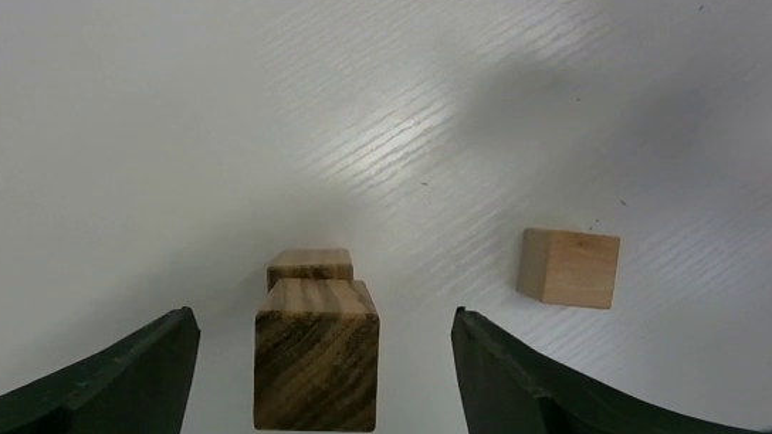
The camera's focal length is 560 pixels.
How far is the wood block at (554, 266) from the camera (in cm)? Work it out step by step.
Real size ≈ 3.7 cm
Edge pixels: (521, 263), (614, 273)
Size in the image = √((614 − 521)² + (273 − 263)²) = 94 px
Depth = focal length × real size ÷ size in the image = 560 × 3.7 ÷ 94 = 22.0 cm
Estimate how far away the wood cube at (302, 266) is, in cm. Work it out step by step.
Real size ≈ 2.9 cm
Edge pixels: (269, 271), (351, 261)
Size in the image = √((351 − 269)² + (271 − 261)²) = 83 px
Depth = focal length × real size ÷ size in the image = 560 × 2.9 ÷ 83 = 19.6 cm
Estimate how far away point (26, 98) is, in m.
0.238
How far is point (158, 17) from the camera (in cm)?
23.7
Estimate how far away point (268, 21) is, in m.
0.238
